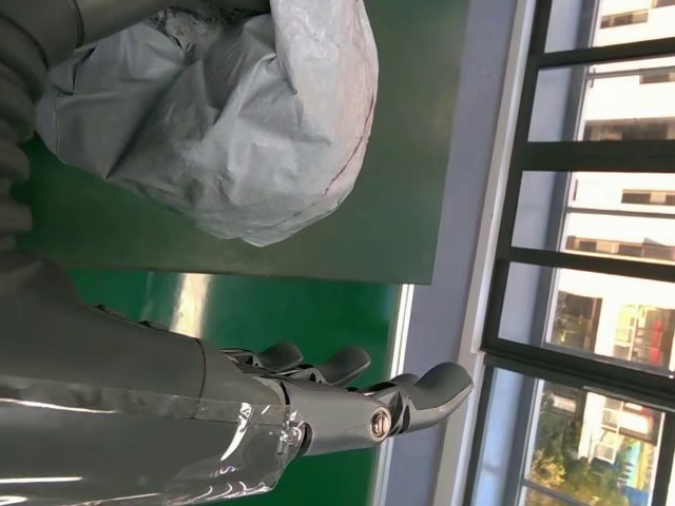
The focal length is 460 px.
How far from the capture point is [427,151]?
652 mm

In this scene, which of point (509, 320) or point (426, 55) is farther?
point (509, 320)

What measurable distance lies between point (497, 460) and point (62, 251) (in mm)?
3299

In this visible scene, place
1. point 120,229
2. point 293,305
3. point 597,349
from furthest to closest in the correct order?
point 597,349
point 293,305
point 120,229

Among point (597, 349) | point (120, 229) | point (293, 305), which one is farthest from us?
point (597, 349)

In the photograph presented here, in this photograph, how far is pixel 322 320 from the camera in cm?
58.6

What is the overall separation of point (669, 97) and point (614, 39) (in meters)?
0.507

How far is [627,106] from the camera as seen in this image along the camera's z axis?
2740 millimetres

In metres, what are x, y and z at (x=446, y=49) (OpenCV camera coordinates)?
(0.157, -0.294, 0.652)

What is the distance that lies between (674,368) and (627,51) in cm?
189.4

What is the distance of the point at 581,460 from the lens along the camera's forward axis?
2.737 meters

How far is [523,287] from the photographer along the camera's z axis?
9.846 ft

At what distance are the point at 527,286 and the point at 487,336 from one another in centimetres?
42.8

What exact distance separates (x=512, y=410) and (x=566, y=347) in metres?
0.569

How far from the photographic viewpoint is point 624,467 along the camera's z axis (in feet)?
8.511

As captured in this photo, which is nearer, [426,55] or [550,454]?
[426,55]

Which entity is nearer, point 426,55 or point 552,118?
point 426,55

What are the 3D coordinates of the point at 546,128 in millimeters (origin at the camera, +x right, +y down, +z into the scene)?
(1374, -820, 2960)

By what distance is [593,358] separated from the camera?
2675 mm

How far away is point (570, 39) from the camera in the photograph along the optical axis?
293.5 centimetres

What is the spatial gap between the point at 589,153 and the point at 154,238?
2977mm

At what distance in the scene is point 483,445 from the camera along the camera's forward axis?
119.26 inches

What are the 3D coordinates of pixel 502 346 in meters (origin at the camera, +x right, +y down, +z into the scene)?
(1.091, 0.617, 2.976)
